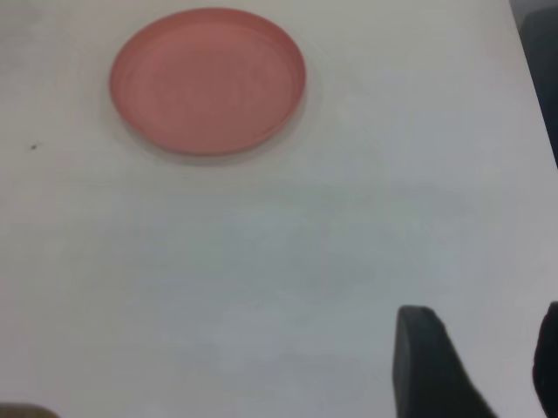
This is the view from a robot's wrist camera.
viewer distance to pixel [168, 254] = 472 mm
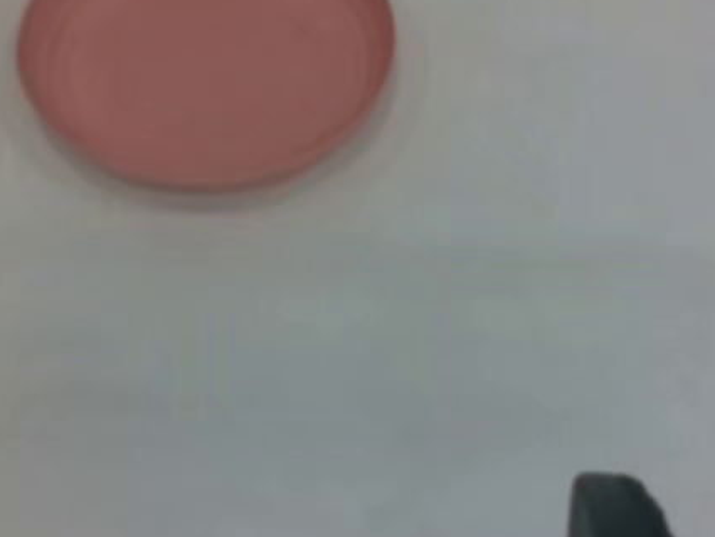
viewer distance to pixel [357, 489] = 442 mm
